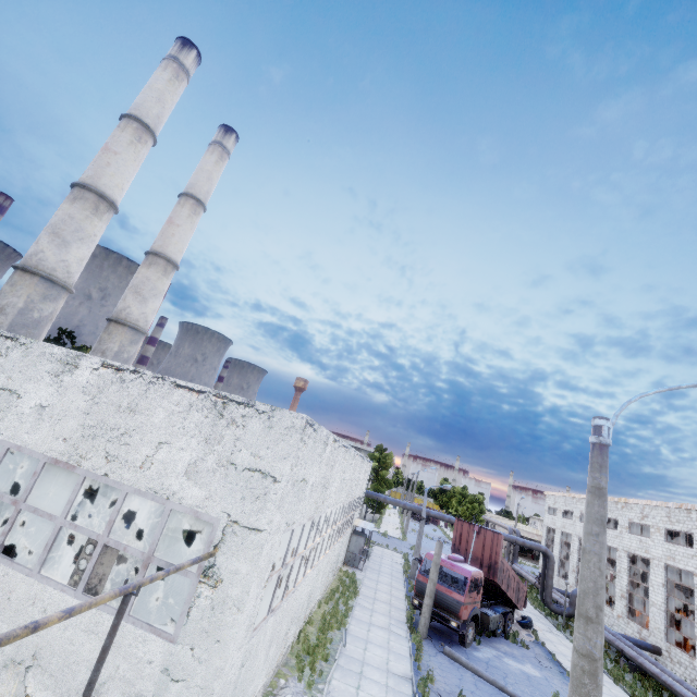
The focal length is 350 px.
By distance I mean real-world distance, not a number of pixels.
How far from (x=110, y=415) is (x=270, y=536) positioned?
17.7 feet

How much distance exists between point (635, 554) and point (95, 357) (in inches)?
1642

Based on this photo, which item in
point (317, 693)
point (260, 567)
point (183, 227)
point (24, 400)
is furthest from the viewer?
point (183, 227)

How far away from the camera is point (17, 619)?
7879mm

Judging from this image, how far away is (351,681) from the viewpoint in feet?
41.6

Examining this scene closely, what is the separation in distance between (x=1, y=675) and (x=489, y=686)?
17.5 metres

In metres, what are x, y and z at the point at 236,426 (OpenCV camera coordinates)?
(-2.82, 1.96, 8.79)

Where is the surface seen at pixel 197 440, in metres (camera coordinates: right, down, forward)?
(-3.80, 2.32, 8.79)

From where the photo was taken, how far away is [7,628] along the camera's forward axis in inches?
309

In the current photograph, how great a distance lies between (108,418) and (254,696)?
8724 millimetres

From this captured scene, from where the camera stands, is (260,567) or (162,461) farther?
(162,461)

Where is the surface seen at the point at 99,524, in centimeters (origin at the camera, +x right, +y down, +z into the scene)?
(-958, 677, 1341)

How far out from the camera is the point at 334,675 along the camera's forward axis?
41.7ft

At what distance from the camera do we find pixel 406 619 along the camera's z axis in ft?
63.3

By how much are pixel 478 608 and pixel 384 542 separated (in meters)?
23.1

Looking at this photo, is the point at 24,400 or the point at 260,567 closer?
the point at 260,567

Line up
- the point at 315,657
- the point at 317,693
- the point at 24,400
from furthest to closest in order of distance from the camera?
the point at 315,657, the point at 317,693, the point at 24,400

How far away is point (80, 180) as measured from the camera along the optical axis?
21.8m

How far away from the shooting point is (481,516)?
63875mm

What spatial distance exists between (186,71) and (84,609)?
3370 cm

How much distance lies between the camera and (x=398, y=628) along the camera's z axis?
717 inches

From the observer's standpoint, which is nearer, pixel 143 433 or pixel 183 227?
pixel 143 433

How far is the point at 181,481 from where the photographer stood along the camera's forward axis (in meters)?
8.48
